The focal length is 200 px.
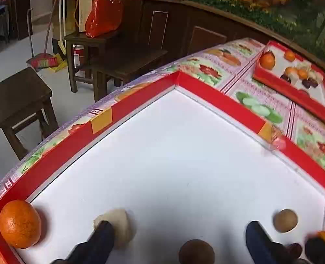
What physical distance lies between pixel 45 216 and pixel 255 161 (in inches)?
8.42

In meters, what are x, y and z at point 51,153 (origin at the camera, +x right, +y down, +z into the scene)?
(-0.087, 0.013, 0.141)

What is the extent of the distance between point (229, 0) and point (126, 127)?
1277mm

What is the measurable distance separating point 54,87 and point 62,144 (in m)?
1.68

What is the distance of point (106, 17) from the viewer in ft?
3.66

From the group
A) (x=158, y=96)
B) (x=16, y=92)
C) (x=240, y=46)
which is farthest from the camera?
(x=16, y=92)

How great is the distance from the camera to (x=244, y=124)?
0.756ft

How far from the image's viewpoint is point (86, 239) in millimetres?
124

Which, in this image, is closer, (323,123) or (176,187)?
(176,187)

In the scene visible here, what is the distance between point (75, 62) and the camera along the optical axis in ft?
4.98

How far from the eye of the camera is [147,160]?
7.15 inches

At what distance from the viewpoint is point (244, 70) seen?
380 mm

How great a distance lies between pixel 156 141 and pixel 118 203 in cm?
7.4

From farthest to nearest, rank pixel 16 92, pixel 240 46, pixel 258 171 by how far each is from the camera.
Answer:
1. pixel 16 92
2. pixel 240 46
3. pixel 258 171

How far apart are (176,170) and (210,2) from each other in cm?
132.8

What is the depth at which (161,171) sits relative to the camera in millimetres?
176

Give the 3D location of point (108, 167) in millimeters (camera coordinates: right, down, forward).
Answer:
(-48, 30, 169)

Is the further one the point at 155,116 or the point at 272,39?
the point at 272,39

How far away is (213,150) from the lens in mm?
204

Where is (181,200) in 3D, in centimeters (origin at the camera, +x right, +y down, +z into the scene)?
(1.5, 5.6, 15.9)

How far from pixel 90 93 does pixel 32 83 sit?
781 mm

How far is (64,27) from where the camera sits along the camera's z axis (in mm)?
1591
